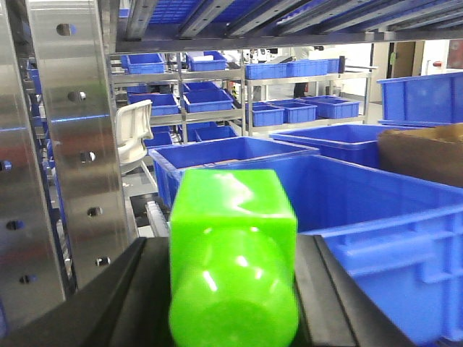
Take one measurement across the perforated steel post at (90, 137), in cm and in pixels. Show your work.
Actual span: about 5.1 cm
Endpoints: (52, 144), (114, 134)
Span in pixels = sqrt((114 - 52)^2 + (144 - 134)^2) = 63 px
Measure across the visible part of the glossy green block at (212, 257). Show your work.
Actual span: about 3.0 cm
Endpoints: (169, 257), (294, 257)
Span in pixels = 294 - 169 = 125 px
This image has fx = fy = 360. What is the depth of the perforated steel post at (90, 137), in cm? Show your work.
Distance from the camera = focal length * actual span / span in pixels = 360 * 5.1 / 63 = 29.1 cm
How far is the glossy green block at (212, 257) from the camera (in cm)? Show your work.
Distance from the camera = focal length * actual span / span in pixels = 360 * 3.0 / 125 = 8.6 cm
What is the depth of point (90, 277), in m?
0.334
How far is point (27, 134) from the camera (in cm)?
31.8
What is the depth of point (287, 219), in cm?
8.5
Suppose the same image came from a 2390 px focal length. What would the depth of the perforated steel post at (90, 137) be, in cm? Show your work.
Distance from the camera = focal length * actual span / span in pixels = 2390 * 5.1 / 63 = 193.5 cm
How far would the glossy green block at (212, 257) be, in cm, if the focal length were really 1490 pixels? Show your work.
Distance from the camera = focal length * actual span / span in pixels = 1490 * 3.0 / 125 = 35.8 cm
